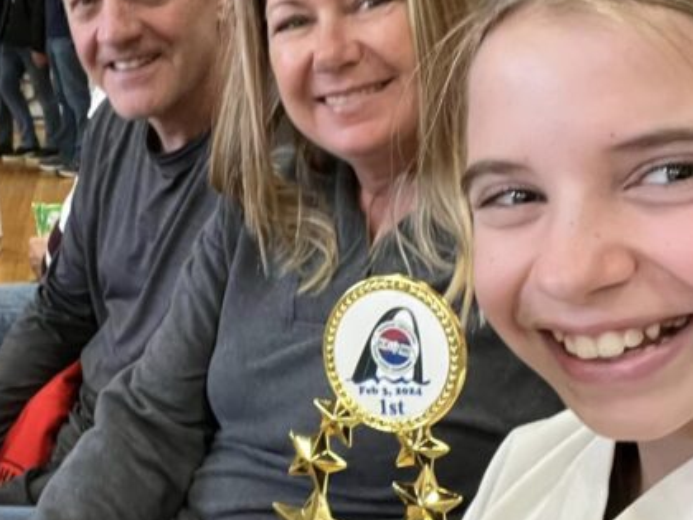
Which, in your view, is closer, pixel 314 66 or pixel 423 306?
pixel 423 306

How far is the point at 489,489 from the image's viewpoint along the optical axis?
2.91ft

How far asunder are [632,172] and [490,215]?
11 cm

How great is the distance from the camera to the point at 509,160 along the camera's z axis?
61cm

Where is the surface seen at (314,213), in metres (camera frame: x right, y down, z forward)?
(-0.04, -0.05, 1.14)

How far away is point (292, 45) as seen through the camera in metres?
1.11

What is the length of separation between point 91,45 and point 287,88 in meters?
0.63

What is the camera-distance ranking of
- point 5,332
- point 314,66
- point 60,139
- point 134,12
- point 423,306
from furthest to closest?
point 60,139 → point 5,332 → point 134,12 → point 314,66 → point 423,306

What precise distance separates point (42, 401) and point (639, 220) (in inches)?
48.7

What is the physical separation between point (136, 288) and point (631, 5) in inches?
43.1

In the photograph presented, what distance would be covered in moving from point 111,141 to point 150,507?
28.5 inches

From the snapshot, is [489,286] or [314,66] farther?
[314,66]

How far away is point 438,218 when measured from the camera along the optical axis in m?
1.04

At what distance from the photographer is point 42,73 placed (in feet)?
23.3

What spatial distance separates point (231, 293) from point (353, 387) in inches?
17.3

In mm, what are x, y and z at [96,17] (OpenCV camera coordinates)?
(-404, -391, 1600)

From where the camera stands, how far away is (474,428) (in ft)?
3.35

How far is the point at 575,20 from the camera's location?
0.60m

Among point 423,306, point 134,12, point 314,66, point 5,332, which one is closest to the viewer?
point 423,306

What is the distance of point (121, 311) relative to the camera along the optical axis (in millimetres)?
1555

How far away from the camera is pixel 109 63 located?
5.23 ft

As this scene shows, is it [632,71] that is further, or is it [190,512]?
[190,512]

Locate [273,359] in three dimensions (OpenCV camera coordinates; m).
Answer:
(-0.08, 0.11, 1.12)
